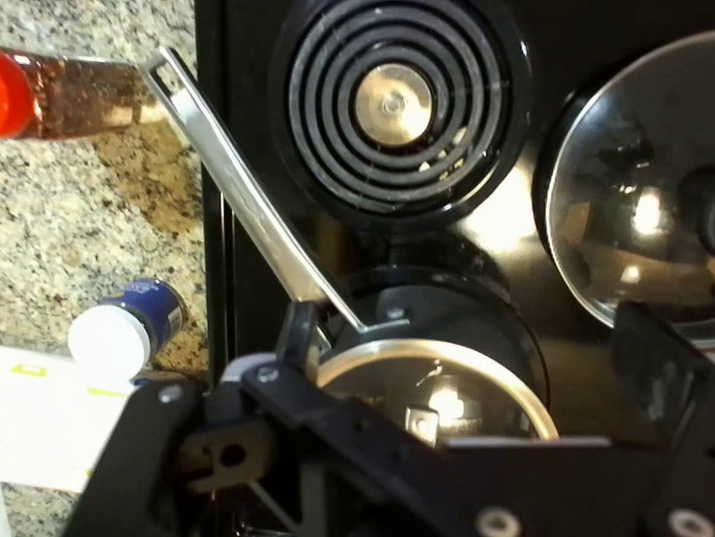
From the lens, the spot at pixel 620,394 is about 46.0 centimetres away.
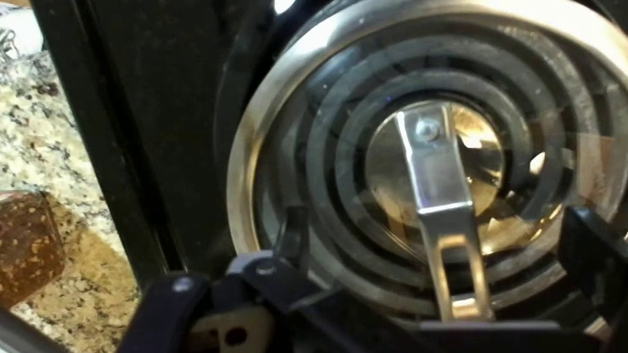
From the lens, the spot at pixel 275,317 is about 10.6 centimetres away.
